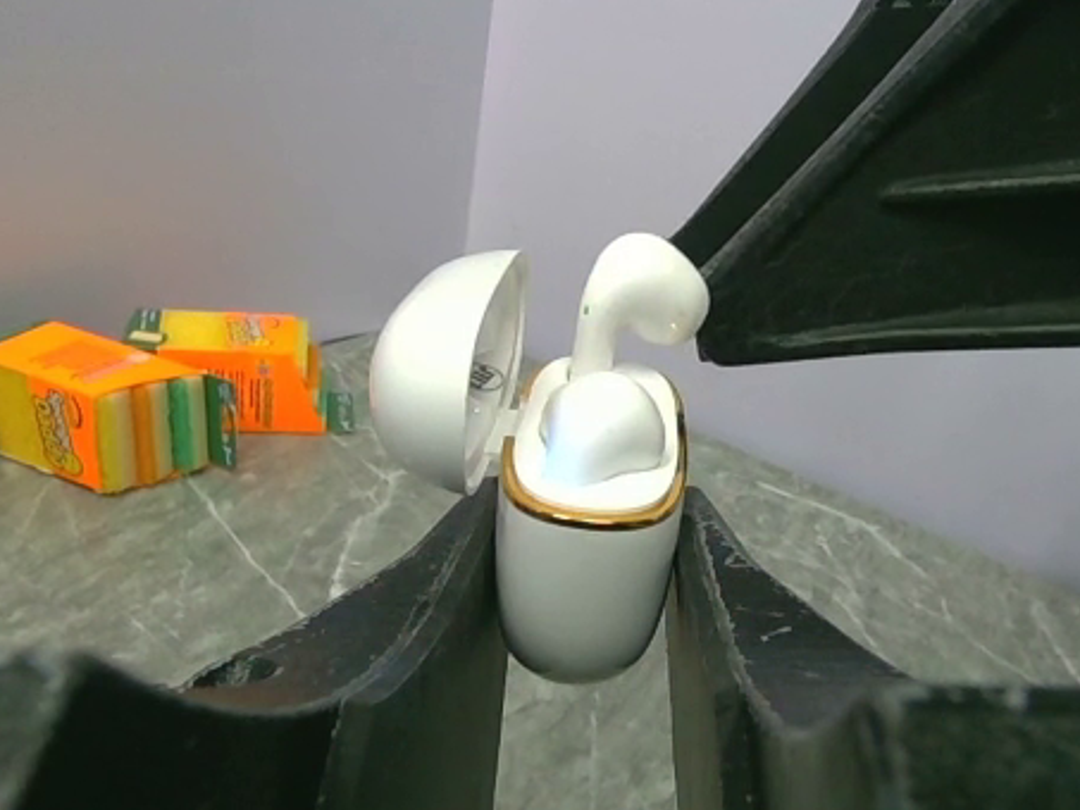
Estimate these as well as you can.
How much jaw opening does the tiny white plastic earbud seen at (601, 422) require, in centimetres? 1.4 cm
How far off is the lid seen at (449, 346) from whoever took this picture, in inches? 4.6 in
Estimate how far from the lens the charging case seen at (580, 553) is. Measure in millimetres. 104 mm
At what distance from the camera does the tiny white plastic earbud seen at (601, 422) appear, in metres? 0.109 m
